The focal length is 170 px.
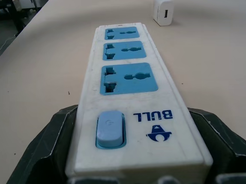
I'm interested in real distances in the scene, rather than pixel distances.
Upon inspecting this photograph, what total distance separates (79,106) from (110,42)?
8.2cm

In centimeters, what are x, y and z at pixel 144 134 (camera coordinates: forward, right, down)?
(6.9, 0.9, 1.7)

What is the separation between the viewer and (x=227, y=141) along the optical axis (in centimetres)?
6.3

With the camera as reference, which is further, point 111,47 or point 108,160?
point 111,47

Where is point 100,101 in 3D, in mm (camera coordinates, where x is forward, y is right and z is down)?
(85, -11, 5)

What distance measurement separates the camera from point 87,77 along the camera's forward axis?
10.6 centimetres

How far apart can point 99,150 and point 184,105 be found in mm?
45

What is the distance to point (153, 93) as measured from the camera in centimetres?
8.8

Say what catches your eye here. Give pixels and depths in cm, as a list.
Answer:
- pale blue switch (109,128): 6.7 cm

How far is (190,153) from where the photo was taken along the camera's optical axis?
6.3 centimetres

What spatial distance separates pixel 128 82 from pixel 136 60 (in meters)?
0.03

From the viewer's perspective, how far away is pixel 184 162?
61 mm

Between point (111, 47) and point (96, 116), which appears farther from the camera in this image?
point (111, 47)

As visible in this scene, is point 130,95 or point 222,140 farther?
point 130,95

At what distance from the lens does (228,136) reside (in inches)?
2.55

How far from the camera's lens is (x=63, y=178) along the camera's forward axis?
0.203 ft

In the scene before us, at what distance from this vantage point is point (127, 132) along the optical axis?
2.74 inches

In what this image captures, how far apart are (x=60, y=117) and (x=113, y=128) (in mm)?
25
